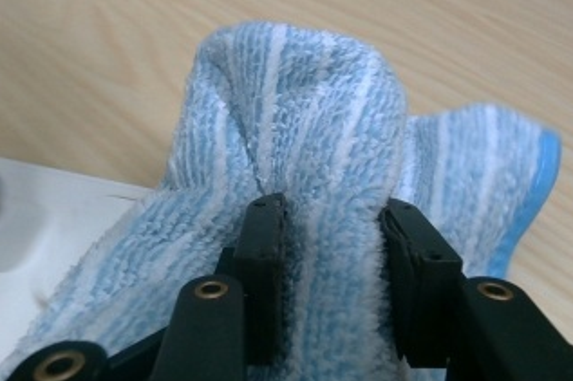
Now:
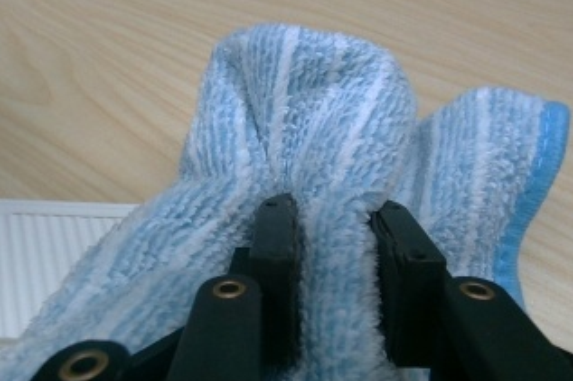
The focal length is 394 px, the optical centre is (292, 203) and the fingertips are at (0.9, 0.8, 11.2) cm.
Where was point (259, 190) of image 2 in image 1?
[373, 198]
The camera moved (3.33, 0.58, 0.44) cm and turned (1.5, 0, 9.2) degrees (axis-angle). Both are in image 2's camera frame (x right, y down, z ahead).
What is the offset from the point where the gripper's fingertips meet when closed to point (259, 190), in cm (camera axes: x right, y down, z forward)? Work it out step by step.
In image 1: (373, 198)
Lens distortion: small
Corrected for the turn = (373, 198) rotated by (-1.5, 0, -9.2) degrees = (372, 195)
Parallax in x = 372 - 259 = 113 px
Pixels from centre = 372 - 292 = 80 px
Depth = (focal length × move right - pixels from centre × move ahead) / parallax = (394 × 3.33 - 80 × 0.44) / 113 = (1312.02 - 35.2) / 113 = 1276.82 / 113 = 11.3 cm
Right of the camera = (x - centre x) × depth / focal length = (259 - 292) × 11.3 / 394 = -0.9 cm
Down from the camera = (y - centre y) × depth / focal length = (190 - 203) × 11.3 / 394 = -0.4 cm
From the fingertips = (right, down, depth) - fingertips = (-0.9, -0.4, 11.3) - (0.9, 0.8, 11.2) = (-1.8, -1.2, 0.1) cm
Between the fingers? maybe
